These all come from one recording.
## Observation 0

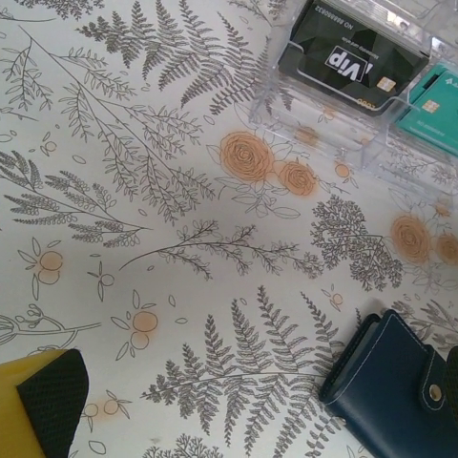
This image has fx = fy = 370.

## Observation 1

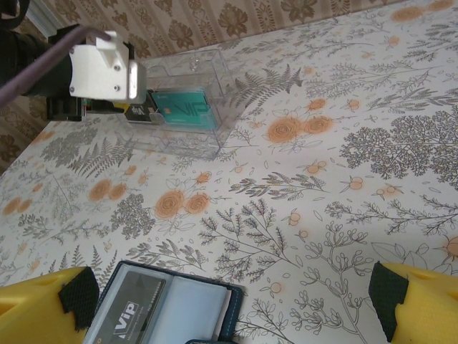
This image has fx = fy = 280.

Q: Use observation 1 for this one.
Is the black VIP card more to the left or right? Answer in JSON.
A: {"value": "left"}
